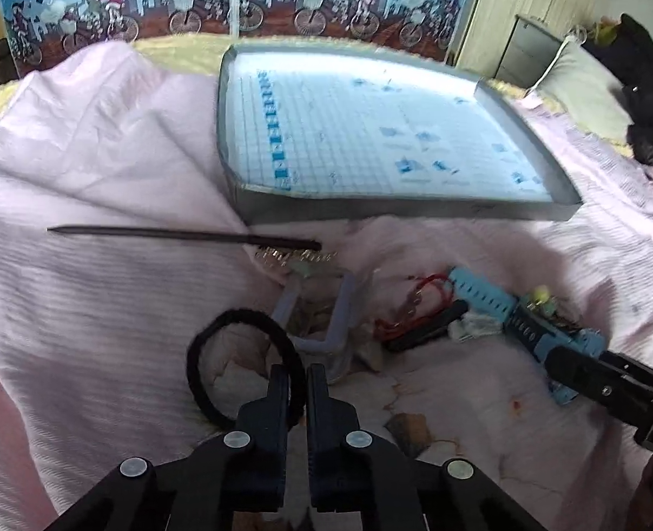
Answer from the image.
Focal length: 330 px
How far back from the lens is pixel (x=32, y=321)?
10.9 cm.

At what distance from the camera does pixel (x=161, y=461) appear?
9.7 cm.

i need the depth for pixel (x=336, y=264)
20.4 cm.

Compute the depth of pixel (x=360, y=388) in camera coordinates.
14.0 cm.

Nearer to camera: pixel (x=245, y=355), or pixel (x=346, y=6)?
Pixel (x=245, y=355).

